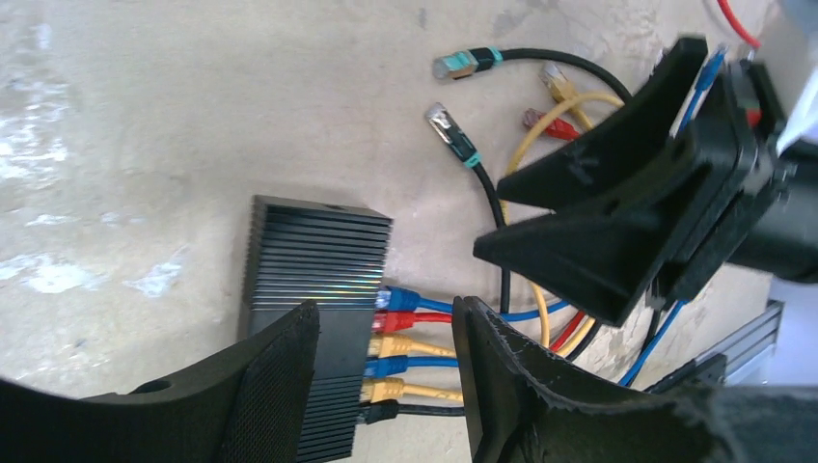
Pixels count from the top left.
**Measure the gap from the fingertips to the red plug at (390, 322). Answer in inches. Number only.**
3.9

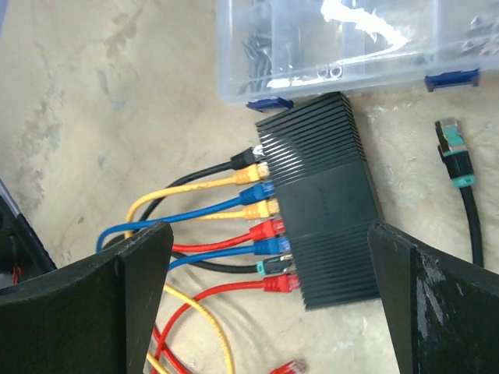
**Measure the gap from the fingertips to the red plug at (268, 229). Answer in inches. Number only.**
4.2

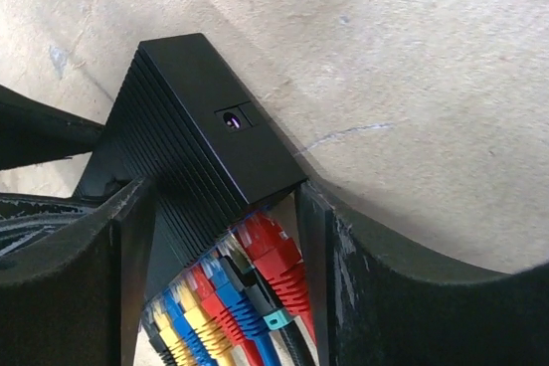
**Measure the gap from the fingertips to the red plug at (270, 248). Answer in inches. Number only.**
0.8

